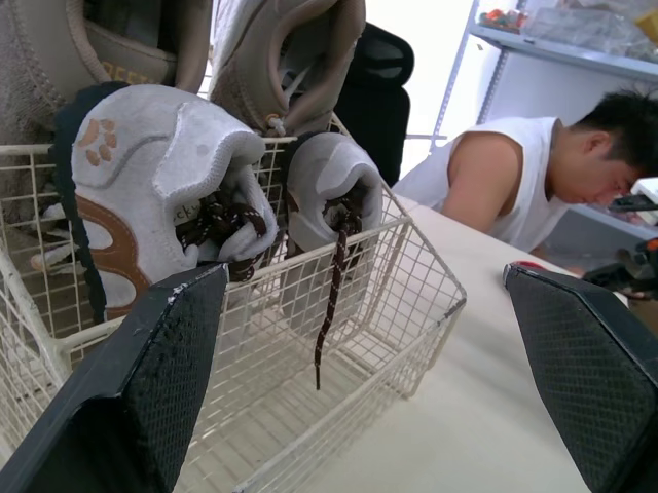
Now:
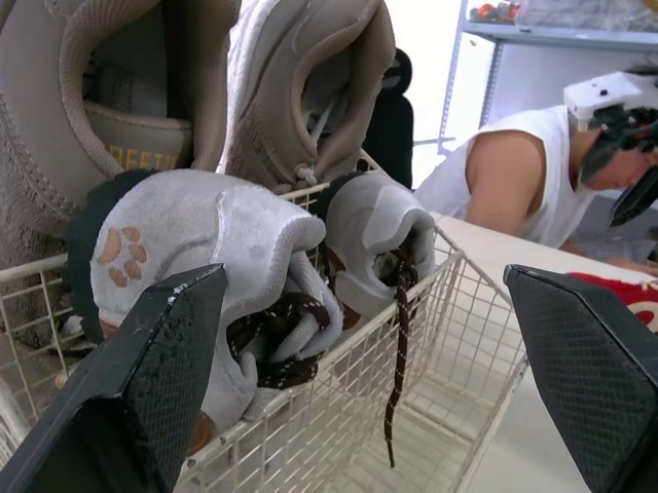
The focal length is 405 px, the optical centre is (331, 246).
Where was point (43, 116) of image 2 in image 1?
[48, 21]
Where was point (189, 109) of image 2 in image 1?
[176, 44]
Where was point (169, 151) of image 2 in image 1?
[153, 76]
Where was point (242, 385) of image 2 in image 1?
[181, 259]
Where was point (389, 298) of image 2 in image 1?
[332, 240]
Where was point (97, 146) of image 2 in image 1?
[90, 54]
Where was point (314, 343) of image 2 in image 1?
[251, 247]
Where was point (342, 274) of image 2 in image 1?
[295, 214]
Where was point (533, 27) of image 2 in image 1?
[536, 39]
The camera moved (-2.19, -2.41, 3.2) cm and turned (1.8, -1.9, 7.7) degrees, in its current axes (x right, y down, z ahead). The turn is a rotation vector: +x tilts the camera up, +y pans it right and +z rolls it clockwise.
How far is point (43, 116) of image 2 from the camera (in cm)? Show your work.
Match in image 1: (48, 21)
Lens distortion: small
Without the rotation = (48, 21) rotated by (-1.8, 1.9, -7.7) degrees = (46, 79)
Shift in y = 79 − 116 = -37 px
Pixels from centre = 79 − 246 = -167 px
Depth = (focal length × move down − pixels from centre × move ahead) ÷ shift = (405 × (-2.41) − (-167) × 3.2) ÷ (-37) = (-976.05 − (-534.4)) ÷ (-37) = -441.65 ÷ (-37) = 11.9 cm
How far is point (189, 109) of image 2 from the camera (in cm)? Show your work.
Match in image 1: (176, 44)
Lens distortion: small
Without the rotation = (176, 44) rotated by (-1.8, 1.9, -7.7) degrees = (169, 83)
Shift in y = 83 − 109 = -26 px
Pixels from centre = 83 − 246 = -163 px
Depth = (focal length × move down − pixels from centre × move ahead) ÷ shift = (405 × (-2.41) − (-163) × 3.2) ÷ (-26) = (-976.05 − (-521.6)) ÷ (-26) = -454.45 ÷ (-26) = 17.5 cm
